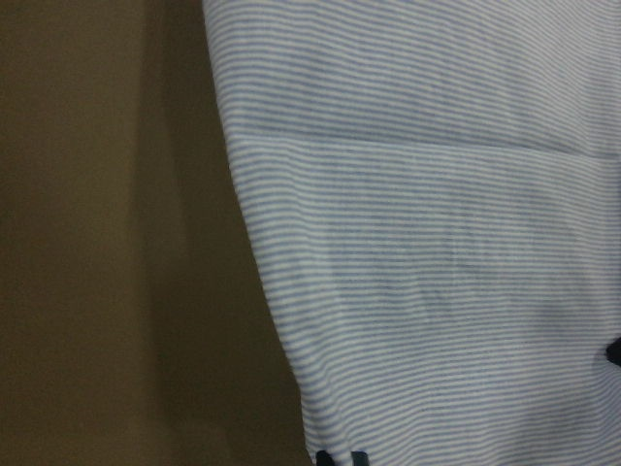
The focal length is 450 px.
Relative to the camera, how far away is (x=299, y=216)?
157mm

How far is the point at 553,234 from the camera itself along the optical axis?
0.720 feet

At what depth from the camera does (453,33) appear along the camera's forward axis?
0.638ft

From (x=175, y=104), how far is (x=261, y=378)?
111 mm

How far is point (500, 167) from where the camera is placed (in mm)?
207

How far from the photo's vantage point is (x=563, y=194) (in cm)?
22.4

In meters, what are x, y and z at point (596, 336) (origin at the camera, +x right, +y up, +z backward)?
(0.146, -0.051, -0.230)

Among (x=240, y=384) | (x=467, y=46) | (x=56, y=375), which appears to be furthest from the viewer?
(x=467, y=46)

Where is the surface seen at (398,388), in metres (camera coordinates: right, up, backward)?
(0.034, -0.060, -0.177)

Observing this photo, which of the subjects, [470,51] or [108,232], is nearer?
[108,232]

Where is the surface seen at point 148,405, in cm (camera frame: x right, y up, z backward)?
(-5.8, -6.1, -16.3)

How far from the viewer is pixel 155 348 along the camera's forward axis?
16.5 cm

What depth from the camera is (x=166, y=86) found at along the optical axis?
17.1 centimetres

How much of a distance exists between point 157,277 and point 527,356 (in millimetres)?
169

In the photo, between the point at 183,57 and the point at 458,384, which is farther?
the point at 458,384

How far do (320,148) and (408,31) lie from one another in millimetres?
64

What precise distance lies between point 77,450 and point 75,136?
109mm

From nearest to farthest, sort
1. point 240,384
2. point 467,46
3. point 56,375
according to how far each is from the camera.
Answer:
1. point 56,375
2. point 240,384
3. point 467,46

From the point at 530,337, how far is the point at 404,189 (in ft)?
0.321

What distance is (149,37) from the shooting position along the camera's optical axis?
0.557 ft

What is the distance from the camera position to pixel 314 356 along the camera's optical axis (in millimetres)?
152

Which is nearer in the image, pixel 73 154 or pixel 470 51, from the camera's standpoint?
pixel 73 154

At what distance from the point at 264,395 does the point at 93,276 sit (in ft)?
0.256
